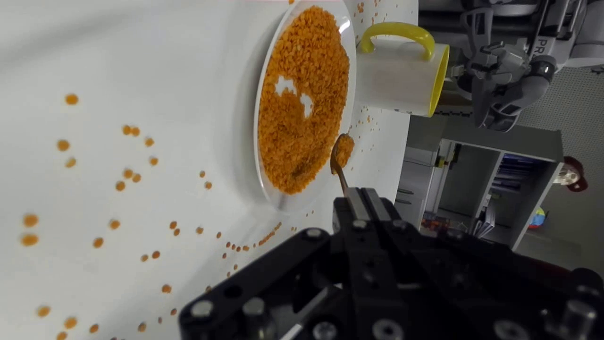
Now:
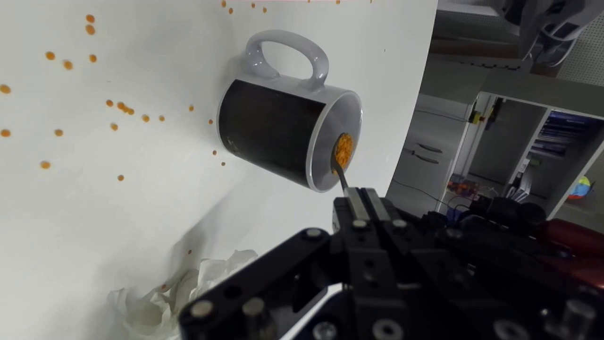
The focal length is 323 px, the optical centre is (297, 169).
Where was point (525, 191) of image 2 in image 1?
[491, 224]
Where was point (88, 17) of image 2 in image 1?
hidden
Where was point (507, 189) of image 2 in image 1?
[475, 223]
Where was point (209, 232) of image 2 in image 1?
out of view
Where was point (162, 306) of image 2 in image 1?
out of view
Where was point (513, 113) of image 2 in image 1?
[472, 156]
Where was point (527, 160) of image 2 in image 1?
[489, 195]
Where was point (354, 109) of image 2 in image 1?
hidden
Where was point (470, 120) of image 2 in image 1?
[435, 164]
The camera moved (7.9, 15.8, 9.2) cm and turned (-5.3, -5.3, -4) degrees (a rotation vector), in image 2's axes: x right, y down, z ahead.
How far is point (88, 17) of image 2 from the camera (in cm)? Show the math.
Match in image 1: hidden, so can't triangulate
Depth by eye ≈ 17.8 cm
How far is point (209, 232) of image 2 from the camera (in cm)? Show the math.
Match in image 1: out of view, so can't triangulate
Depth by eye ≈ 32.7 cm
